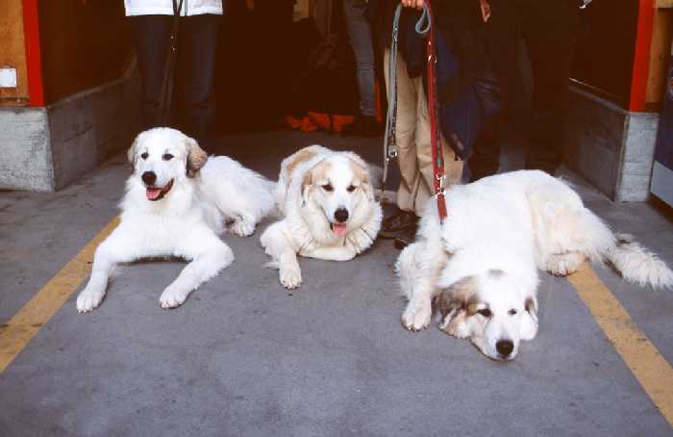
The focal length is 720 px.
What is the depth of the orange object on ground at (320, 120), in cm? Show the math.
Edges: (307, 115), (330, 115)
Real span: about 26.4 cm
Span in pixels = 330 - 307 = 23 px
Distance = focal length * real span / span in pixels = 720 * 26.4 / 23 = 826.4 cm
